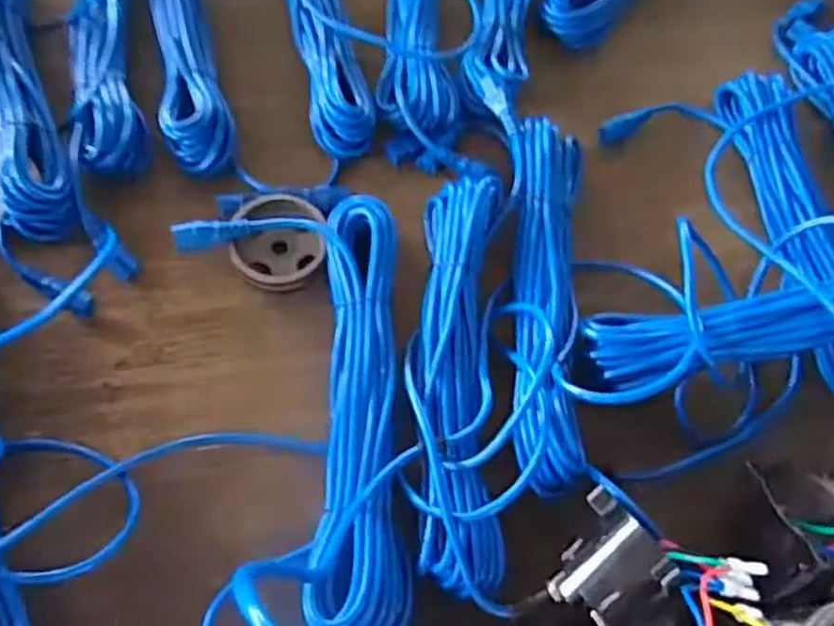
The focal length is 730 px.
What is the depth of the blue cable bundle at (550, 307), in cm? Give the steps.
Opposite edges: (543, 118), (550, 496)
Physical size ≈ 32.1 cm
Size in pixels = √((550 − 543)² + (496 − 118)²) = 378 px
Depth = focal length × physical size ÷ size in pixels = 730 × 32.1 ÷ 378 = 62.0 cm
